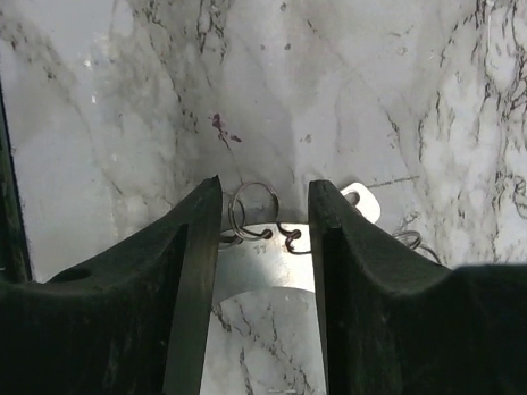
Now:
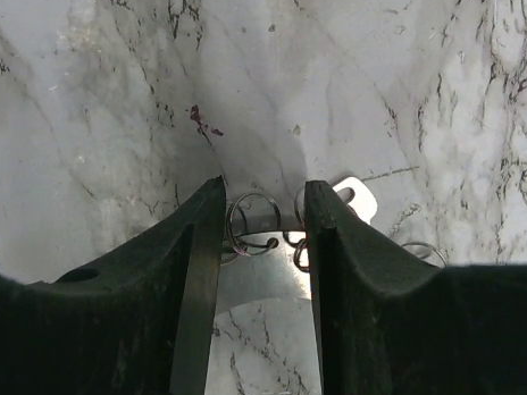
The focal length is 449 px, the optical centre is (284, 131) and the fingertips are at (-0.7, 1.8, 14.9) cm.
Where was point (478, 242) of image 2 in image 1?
[475, 250]
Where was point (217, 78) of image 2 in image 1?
[238, 90]
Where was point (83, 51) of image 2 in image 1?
[120, 62]
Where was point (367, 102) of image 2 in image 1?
[372, 115]
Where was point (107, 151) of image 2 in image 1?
[136, 152]
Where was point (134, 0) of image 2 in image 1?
[167, 19]
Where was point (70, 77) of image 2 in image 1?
[108, 85]
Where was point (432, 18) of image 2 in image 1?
[431, 41]
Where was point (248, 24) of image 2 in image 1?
[266, 42]
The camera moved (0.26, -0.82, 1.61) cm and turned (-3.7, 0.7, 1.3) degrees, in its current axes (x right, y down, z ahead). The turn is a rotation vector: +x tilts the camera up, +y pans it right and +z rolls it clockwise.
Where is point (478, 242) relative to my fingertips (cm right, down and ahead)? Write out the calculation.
Same point in image 1: (475, 250)
Lens distortion: small
Without the rotation = (475, 250) rotated by (3.7, -0.7, -1.3) degrees = (468, 215)
Disparity in y = 215 − 242 = -27 px
Pixels from centre = 215 − 131 = 84 px
Depth = (focal length × move down − pixels from centre × move ahead) / disparity = (449 × (-0.82) − 84 × 1.61) / (-27) = (-368.18 − 135.24) / (-27) = -503.42 / (-27) = 18.6 cm
Right of the camera = (x − centre x) × depth / focal length = (478 − 284) × 18.6 / 449 = 8.0 cm
Down from the camera = (y − centre y) × depth / focal length = (242 − 131) × 18.6 / 449 = 4.6 cm
From the fingertips = (right, down, depth) − fingertips = (8.0, 4.6, 18.6) − (-0.7, 1.8, 14.9) = (8.7, 2.8, 3.7) cm
Would closing now pinch that exact spot? no
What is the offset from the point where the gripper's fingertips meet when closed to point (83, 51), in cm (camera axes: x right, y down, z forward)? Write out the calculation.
Same point in image 1: (120, 62)
Lens distortion: small
Without the rotation = (120, 62) rotated by (3.7, -0.7, -1.3) degrees = (110, 35)
Disparity in x = 110 − 83 = 27 px
Pixels from centre = 110 − 284 = -174 px
Depth = (focal length × move right − pixels from centre × move ahead) / disparity = (449 × 0.26 − (-174) × 1.61) / 27 = (116.74 − (-280.14)) / 27 = 396.88 / 27 = 14.7 cm
Right of the camera = (x − centre x) × depth / focal length = (83 − 284) × 14.7 / 449 = -6.6 cm
Down from the camera = (y − centre y) × depth / focal length = (51 − 131) × 14.7 / 449 = -2.6 cm
From the fingertips = (right, down, depth) − fingertips = (-6.6, -2.6, 14.7) − (-0.7, 1.8, 14.9) = (-5.9, -4.4, -0.2) cm
Would closing now pinch that exact spot? no
